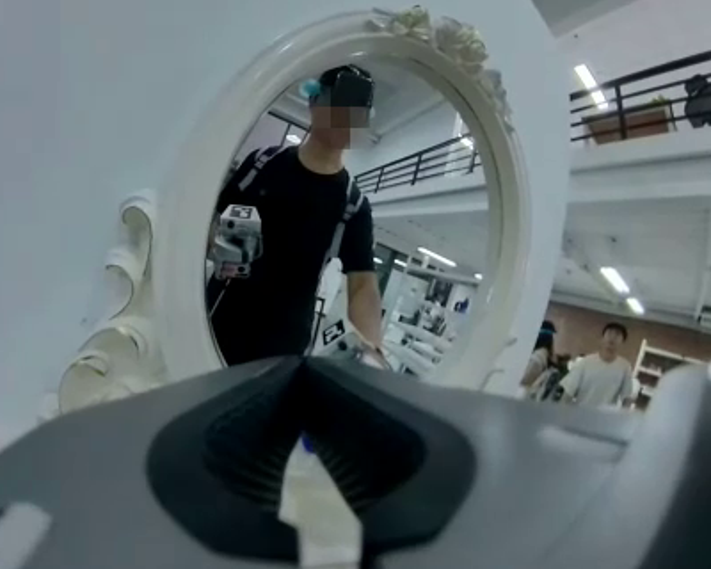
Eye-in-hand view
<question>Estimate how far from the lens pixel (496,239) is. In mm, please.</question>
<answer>468 mm.</answer>
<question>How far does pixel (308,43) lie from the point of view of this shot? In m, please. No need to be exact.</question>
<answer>0.22 m.</answer>
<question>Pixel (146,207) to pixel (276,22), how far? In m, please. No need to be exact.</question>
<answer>0.26 m.</answer>
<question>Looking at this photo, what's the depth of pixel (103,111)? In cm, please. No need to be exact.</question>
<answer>16 cm.</answer>
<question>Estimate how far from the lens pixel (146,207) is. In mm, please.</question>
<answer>196 mm.</answer>
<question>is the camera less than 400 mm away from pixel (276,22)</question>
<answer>Yes.</answer>
